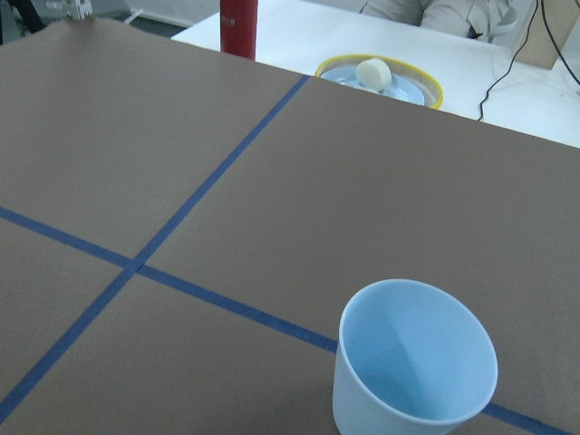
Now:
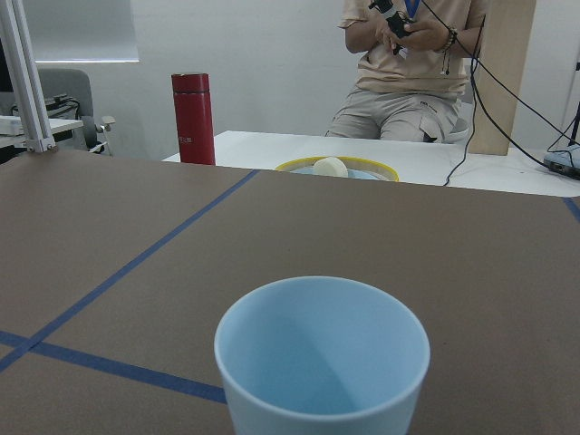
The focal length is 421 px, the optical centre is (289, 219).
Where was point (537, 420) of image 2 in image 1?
[539, 382]
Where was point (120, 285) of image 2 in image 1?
[198, 210]
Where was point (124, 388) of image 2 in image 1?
[224, 317]
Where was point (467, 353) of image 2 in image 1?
[493, 318]
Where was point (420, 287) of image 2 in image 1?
[461, 247]
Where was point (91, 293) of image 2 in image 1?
[175, 217]
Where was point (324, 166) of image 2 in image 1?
[370, 70]
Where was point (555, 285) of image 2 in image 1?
[575, 258]
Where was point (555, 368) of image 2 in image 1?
[560, 339]
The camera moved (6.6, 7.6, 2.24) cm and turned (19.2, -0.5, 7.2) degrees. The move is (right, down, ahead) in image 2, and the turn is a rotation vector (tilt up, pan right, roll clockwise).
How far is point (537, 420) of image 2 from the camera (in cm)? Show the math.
Same point in image 1: (539, 382)
Lens distortion: small
Without the rotation = (539, 382) rotated by (-19.2, 0.5, -7.2) degrees = (629, 534)
Parallax in y = 534 − 420 = 114 px
Pixels from centre = 534 − 219 = 315 px
Depth = (focal length × move down − pixels from centre × move ahead) / parallax = (421 × 7.6 − 315 × 2.24) / 114 = (3199.6 − 705.6) / 114 = 2494 / 114 = 21.9 cm
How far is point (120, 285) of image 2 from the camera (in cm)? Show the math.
Same point in image 1: (198, 210)
Lens distortion: small
Without the rotation = (198, 210) rotated by (-19.2, 0.5, -7.2) degrees = (206, 367)
Parallax in x = 206 − 120 = 86 px
Pixels from centre = 206 − 289 = -83 px
Depth = (focal length × move right − pixels from centre × move ahead) / parallax = (421 × 6.6 − (-83) × 2.24) / 86 = (2778.6 − (-185.92)) / 86 = 2964.52 / 86 = 34.5 cm
